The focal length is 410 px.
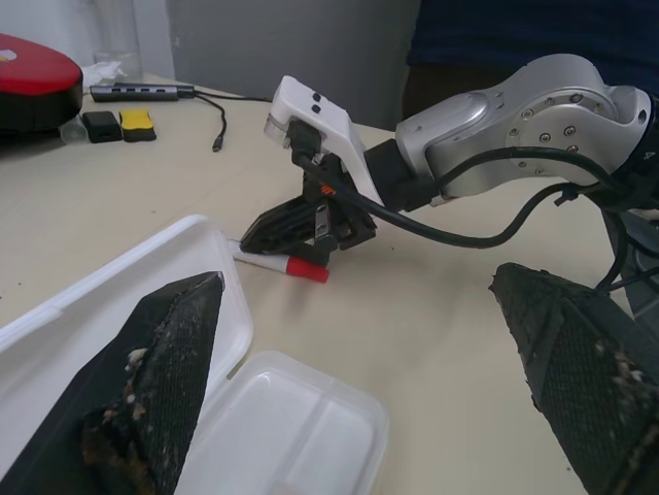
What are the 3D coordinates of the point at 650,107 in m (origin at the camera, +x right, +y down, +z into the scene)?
(0.174, -0.077, 0.217)

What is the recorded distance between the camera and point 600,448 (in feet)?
0.214

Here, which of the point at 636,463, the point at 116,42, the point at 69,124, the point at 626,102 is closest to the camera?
the point at 636,463

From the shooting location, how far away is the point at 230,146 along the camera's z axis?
501 mm

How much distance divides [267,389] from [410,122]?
18.7cm

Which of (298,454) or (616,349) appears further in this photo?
(298,454)

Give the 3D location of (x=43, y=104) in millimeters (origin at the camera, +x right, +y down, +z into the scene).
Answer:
(-293, -149, 411)

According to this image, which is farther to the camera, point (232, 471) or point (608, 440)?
point (232, 471)

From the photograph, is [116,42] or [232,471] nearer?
[232,471]

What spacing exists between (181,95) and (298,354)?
0.512 m

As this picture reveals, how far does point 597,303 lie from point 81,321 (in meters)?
0.165

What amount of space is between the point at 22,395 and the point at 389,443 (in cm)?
17.0

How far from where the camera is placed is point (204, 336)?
0.291 feet

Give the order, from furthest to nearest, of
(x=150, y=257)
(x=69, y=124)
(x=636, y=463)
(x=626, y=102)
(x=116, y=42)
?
1. (x=116, y=42)
2. (x=69, y=124)
3. (x=626, y=102)
4. (x=150, y=257)
5. (x=636, y=463)

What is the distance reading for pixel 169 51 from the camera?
80.3 centimetres

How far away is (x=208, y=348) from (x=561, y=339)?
7.3cm

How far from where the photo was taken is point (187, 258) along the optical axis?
202 mm

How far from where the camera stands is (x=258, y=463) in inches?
8.04

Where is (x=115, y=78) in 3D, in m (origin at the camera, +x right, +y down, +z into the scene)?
(-0.326, -0.261, 0.613)

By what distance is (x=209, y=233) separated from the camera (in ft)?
0.687

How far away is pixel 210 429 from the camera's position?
0.701 ft

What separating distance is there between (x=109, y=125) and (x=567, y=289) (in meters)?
0.525

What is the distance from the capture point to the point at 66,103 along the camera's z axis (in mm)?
433
